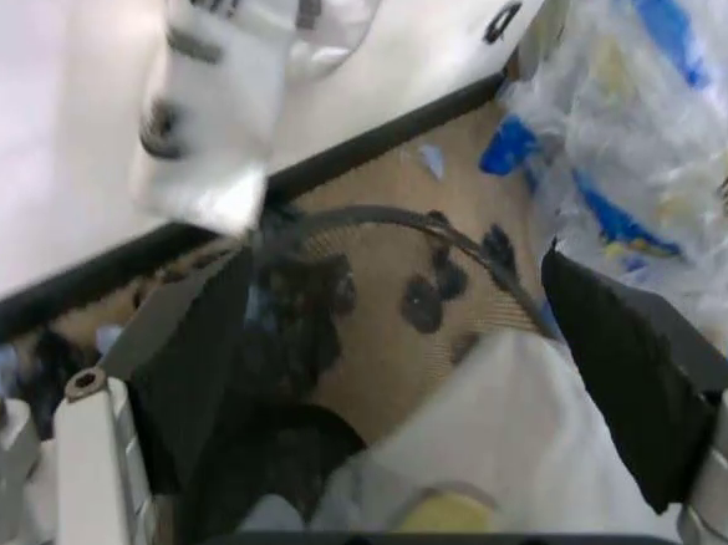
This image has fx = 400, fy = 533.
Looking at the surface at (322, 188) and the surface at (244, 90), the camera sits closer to the surface at (244, 90).
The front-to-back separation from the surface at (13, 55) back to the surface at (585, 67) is 0.32 m.
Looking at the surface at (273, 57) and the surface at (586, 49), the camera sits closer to the surface at (273, 57).
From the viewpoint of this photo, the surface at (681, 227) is 0.55 m away.
